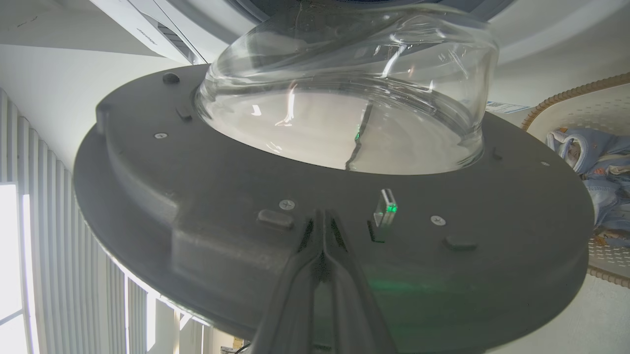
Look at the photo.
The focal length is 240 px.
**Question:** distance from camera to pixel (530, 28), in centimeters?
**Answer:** 29 centimeters.

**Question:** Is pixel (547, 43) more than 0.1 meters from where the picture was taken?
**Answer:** Yep.

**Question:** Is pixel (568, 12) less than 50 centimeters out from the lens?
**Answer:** Yep.

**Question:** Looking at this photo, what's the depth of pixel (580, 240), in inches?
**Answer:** 5 inches.

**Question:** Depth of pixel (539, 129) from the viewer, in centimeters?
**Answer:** 38 centimeters.

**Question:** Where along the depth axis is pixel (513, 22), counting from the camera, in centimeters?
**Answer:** 29 centimeters.

